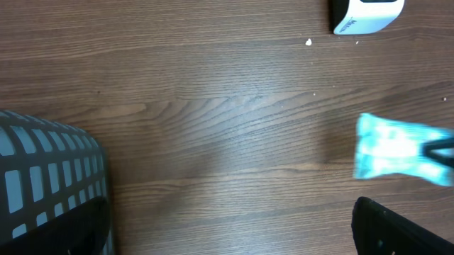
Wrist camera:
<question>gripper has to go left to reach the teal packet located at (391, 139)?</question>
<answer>nope</answer>
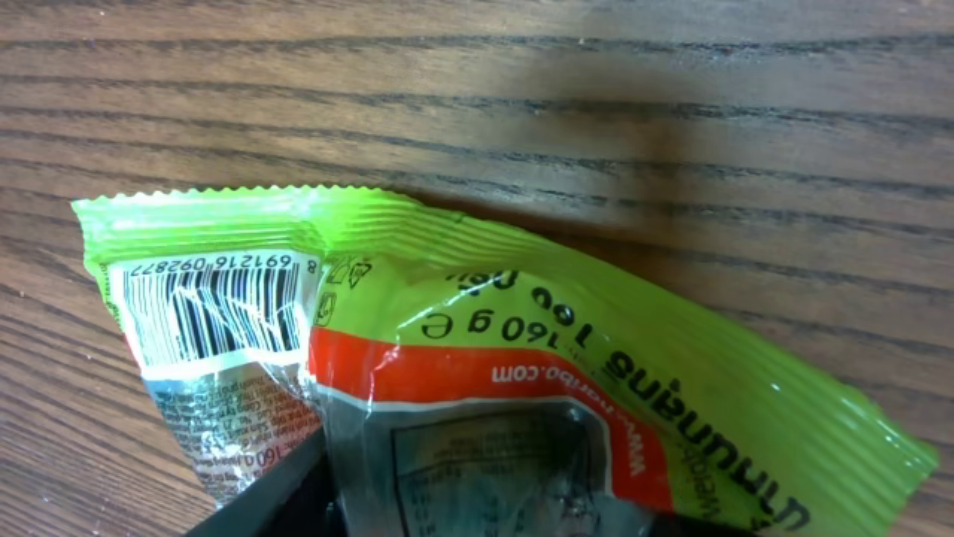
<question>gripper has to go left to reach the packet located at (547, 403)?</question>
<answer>nope</answer>
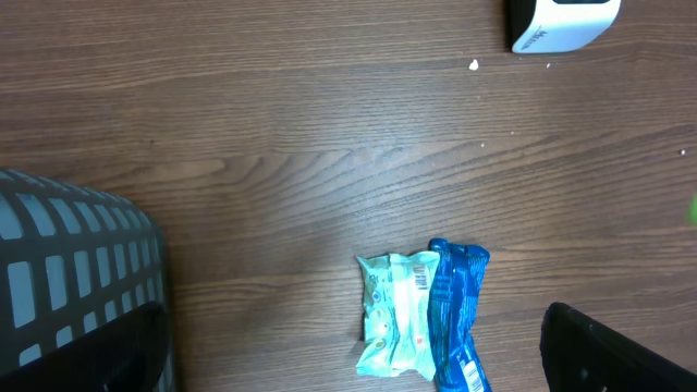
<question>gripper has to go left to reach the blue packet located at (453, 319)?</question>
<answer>nope</answer>
